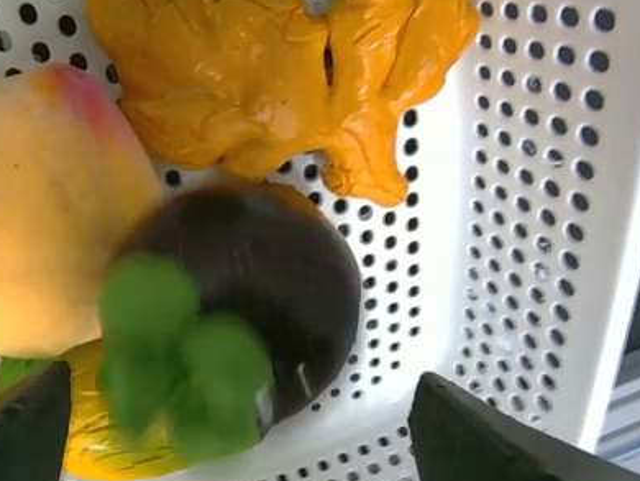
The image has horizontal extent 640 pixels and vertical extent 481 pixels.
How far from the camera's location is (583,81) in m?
0.212

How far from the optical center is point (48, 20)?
0.665ft

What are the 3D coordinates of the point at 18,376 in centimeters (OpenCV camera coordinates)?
(-10.1, 4.5, 20.2)

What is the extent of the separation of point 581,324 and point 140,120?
0.565ft

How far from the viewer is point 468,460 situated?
0.375ft

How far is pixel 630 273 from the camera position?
223 millimetres

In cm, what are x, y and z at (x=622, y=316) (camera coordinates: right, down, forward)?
(10.4, 2.7, 23.2)

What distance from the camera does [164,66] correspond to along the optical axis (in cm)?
20.0

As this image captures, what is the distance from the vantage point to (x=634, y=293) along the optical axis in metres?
0.229

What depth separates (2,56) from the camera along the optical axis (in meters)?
0.202

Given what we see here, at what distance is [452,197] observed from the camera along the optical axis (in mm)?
286

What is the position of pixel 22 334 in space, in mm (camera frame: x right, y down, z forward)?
(-82, 25, 168)

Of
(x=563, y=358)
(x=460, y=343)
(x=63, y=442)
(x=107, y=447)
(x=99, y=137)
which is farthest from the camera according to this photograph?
(x=460, y=343)

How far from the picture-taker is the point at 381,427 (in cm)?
33.0

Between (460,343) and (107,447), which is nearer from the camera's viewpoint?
(107,447)

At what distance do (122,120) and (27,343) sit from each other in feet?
0.227

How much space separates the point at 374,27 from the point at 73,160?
0.110 m

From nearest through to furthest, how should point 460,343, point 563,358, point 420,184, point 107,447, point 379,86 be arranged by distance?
1. point 107,447
2. point 379,86
3. point 563,358
4. point 420,184
5. point 460,343

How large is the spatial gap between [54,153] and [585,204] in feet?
0.562

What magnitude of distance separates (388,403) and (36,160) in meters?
0.230

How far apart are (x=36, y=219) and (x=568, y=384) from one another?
0.674 ft

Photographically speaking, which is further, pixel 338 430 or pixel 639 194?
pixel 338 430
